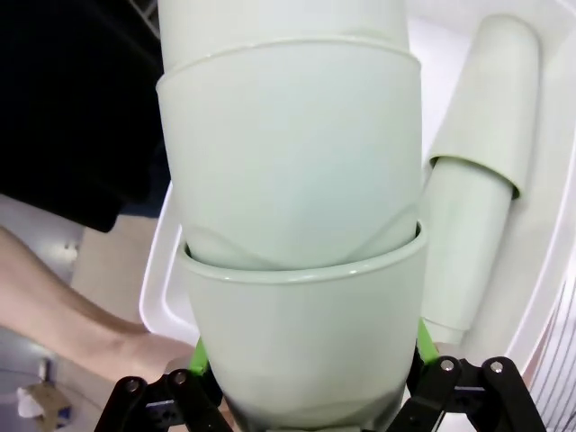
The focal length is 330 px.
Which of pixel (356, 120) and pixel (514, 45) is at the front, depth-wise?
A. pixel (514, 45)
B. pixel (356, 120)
B. pixel (356, 120)
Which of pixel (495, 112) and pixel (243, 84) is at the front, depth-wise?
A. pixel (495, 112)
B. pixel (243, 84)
B. pixel (243, 84)
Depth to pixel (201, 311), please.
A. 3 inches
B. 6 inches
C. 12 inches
A. 3 inches
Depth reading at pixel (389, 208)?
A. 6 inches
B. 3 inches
B. 3 inches
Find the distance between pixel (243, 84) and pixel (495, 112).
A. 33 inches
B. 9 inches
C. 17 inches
B. 9 inches
